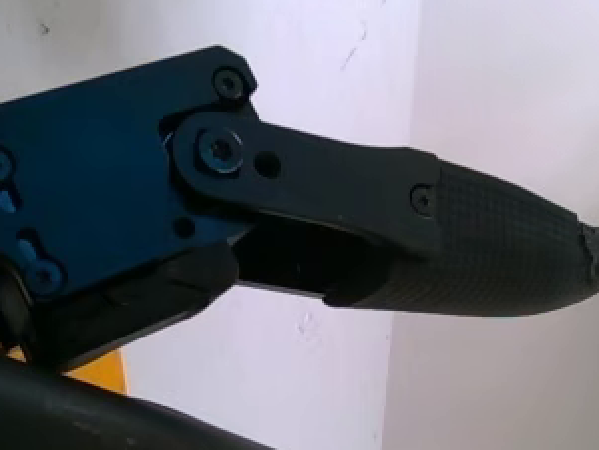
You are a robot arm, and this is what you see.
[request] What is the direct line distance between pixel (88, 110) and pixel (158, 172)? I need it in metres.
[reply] About 0.01 metres, straight-line.
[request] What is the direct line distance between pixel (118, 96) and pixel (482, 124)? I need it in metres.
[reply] About 1.02 metres, straight-line.
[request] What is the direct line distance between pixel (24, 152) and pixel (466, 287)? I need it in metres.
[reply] About 0.06 metres, straight-line.
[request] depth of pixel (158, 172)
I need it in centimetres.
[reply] Roughly 9 centimetres.
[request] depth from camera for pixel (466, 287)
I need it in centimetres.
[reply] The depth is 10 centimetres.
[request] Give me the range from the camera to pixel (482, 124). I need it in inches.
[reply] It's about 42 inches away.
